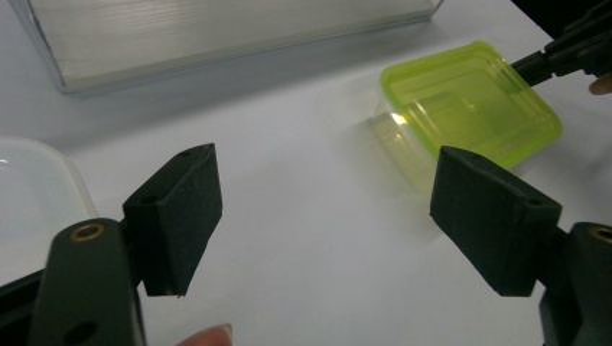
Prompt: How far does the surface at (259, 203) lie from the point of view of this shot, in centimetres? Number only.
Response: 21.3

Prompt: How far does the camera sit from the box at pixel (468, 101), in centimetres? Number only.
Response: 26.6

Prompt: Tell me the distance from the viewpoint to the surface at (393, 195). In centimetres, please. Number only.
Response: 24.9

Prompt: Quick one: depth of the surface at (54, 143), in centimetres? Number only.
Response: 19.4

